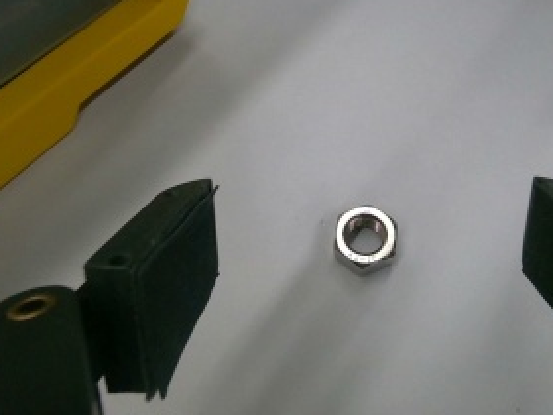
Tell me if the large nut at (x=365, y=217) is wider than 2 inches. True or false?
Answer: false
